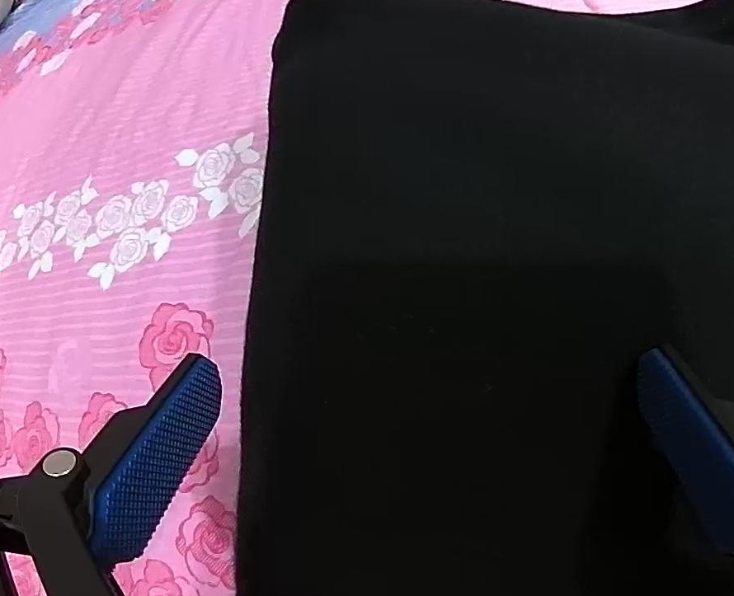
the spot at pixel [84, 167] depth from viewpoint - 27.3 cm
distance camera to the pink rose-print bedspread near [113, 129] - 28.1 cm
3D distance between the spot at pixel [416, 168] and the spot at pixel [435, 66] - 5.1 cm
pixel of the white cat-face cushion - not in this picture
